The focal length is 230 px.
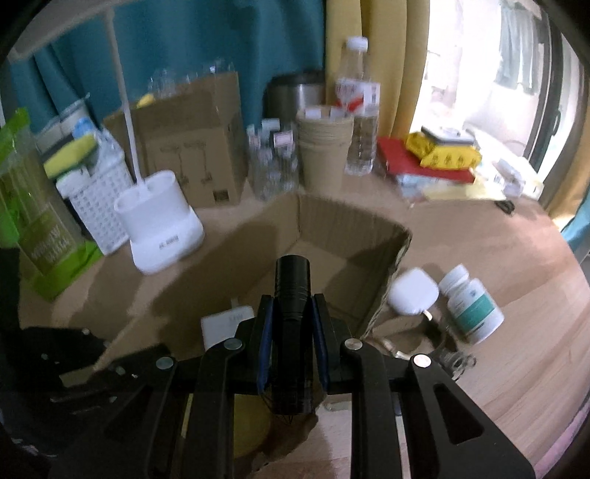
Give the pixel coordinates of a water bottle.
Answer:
(358, 111)

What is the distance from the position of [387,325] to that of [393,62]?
38.1 cm

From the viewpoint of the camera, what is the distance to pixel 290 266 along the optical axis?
0.411 ft

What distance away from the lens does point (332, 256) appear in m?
0.237

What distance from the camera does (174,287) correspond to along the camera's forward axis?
0.149m

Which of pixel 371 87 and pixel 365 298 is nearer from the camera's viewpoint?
pixel 365 298

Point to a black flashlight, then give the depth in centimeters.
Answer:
(293, 284), 11.7 centimeters

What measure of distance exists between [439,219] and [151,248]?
1.289 feet

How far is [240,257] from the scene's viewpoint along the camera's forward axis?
0.197 metres

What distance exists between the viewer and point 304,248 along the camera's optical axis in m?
0.248

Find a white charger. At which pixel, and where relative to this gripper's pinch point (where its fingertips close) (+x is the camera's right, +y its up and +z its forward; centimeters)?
[225, 324], offset (-5.3, -2.9, 3.5)

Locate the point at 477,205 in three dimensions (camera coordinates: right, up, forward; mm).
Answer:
(321, 63, 293)

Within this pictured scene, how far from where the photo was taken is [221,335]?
15.8cm

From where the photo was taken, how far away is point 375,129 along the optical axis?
0.305 meters

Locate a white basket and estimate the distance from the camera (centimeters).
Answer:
(100, 199), 21.3 centimeters

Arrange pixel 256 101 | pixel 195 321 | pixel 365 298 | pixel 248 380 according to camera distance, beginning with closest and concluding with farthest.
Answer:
1. pixel 248 380
2. pixel 195 321
3. pixel 365 298
4. pixel 256 101

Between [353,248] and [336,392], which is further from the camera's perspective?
[353,248]

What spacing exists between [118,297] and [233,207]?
0.198 metres

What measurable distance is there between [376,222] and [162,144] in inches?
10.40

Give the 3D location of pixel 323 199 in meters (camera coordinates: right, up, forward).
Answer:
(0.030, 0.039, 0.207)

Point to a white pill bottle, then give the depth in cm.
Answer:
[472, 302], 15.0 cm

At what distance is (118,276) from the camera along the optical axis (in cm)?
23.2

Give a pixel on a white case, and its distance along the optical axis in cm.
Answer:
[413,291], 18.5 cm
